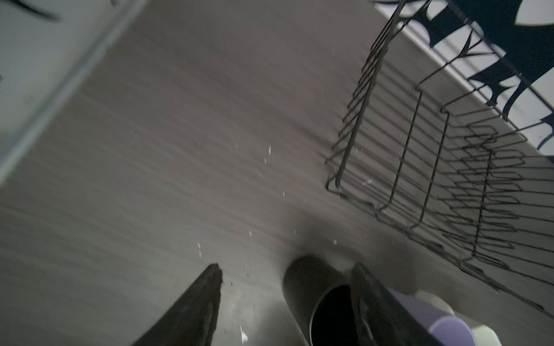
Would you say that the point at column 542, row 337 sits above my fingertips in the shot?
no
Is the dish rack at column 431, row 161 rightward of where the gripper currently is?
yes
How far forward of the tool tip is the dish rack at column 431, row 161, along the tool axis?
29.7 cm
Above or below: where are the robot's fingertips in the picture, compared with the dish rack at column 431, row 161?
below
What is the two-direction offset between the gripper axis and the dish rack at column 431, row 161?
30.8 cm right and 8.3 cm down
